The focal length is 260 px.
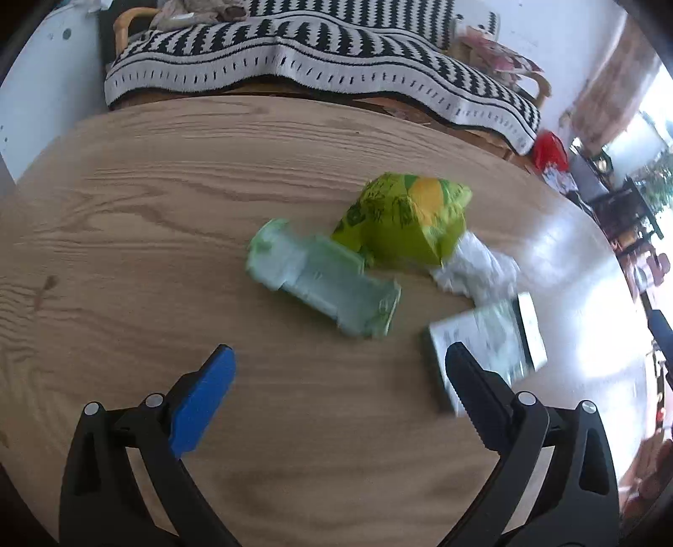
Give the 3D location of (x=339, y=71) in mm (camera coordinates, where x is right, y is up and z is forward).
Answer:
(5, 588, 582)

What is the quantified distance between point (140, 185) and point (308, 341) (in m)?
0.188

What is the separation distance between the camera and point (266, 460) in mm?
99

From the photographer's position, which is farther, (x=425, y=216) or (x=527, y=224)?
(x=527, y=224)

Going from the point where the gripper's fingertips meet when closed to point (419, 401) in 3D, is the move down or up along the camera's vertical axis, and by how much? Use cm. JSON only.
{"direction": "down", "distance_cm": 3.8}

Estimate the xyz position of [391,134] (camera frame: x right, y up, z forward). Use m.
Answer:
(0.061, 0.159, 0.261)

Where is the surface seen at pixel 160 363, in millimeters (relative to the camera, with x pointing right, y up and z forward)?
(-96, -49, 110)

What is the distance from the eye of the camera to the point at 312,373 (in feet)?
0.415

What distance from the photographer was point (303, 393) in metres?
0.121

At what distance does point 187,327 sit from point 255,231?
2.94 inches

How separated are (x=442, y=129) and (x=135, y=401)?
100.9cm

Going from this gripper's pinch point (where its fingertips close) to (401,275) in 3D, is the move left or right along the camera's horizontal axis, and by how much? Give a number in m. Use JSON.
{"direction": "right", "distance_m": 0.043}

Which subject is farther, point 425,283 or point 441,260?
point 425,283

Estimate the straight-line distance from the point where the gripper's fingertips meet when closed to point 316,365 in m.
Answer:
0.017

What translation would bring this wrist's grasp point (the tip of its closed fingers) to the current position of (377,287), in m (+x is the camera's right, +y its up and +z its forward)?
(0.020, 0.028, 0.001)

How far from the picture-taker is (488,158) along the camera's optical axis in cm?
30.2

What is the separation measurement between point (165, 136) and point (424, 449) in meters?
0.341

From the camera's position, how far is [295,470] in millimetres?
99

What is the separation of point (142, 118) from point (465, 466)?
46.2 cm

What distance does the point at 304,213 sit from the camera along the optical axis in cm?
17.6

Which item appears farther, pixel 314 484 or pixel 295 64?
pixel 295 64

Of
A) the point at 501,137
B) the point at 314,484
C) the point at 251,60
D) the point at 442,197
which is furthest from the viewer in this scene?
the point at 501,137

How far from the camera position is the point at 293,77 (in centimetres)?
58.2

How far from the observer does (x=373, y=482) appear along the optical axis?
10.2cm

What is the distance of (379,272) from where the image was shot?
0.165 m

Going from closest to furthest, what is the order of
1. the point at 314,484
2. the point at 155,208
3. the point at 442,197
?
the point at 314,484 < the point at 442,197 < the point at 155,208

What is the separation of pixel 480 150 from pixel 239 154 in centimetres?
32.7
